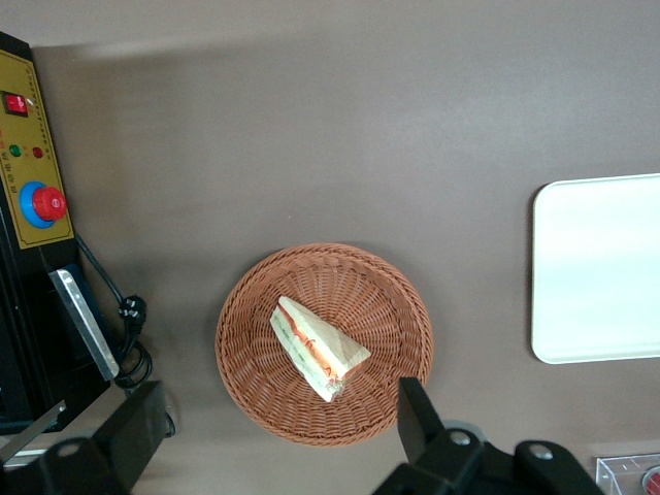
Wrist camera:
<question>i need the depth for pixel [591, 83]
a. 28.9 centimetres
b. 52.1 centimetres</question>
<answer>b. 52.1 centimetres</answer>
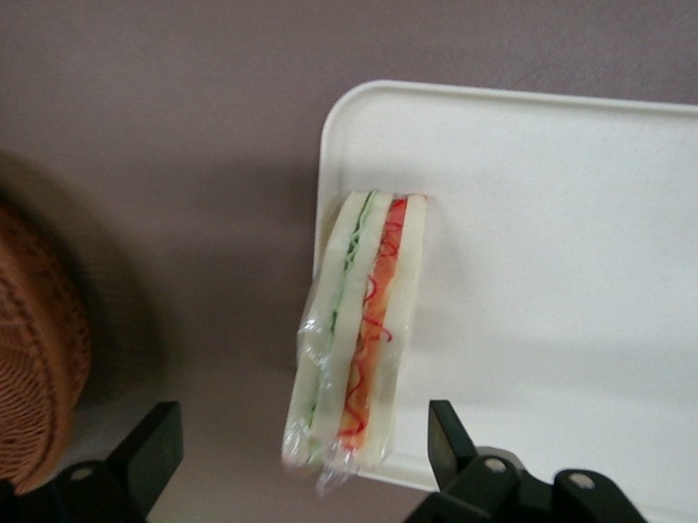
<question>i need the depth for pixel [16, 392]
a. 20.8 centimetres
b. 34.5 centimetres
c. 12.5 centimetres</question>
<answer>b. 34.5 centimetres</answer>
